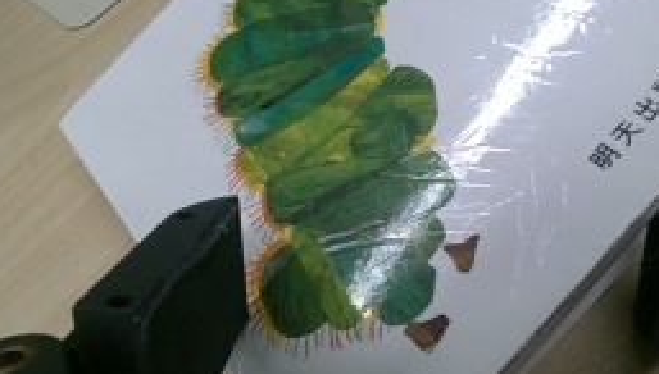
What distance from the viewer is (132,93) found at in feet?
0.494

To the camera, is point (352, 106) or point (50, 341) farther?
point (352, 106)

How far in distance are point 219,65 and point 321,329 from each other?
7.0cm

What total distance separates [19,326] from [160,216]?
0.059 metres

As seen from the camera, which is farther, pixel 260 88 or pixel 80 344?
pixel 260 88

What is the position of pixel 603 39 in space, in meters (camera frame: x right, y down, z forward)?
(0.045, -0.025, 0.088)

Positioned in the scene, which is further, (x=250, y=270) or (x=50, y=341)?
(x=250, y=270)

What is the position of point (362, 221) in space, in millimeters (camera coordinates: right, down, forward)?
(6, 6, 94)

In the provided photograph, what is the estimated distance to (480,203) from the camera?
3.44 inches

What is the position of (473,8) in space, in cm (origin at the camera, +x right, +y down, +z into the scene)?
(2.6, -3.3, 10.1)

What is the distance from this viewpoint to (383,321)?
86 mm

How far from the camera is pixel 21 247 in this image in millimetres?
164

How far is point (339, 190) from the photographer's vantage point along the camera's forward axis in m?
0.098

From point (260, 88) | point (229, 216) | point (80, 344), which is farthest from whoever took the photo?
point (260, 88)

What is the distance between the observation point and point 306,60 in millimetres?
116

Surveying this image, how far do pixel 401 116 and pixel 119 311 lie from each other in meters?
0.056

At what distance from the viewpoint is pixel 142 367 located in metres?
0.065

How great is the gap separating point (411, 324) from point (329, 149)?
0.116 ft

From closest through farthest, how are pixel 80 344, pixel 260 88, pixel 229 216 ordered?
pixel 80 344 < pixel 229 216 < pixel 260 88

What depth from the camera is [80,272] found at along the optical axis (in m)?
0.151

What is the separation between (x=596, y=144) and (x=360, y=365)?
5.0 centimetres

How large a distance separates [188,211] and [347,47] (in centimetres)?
4.5

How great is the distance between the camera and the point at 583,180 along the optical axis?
0.082 metres
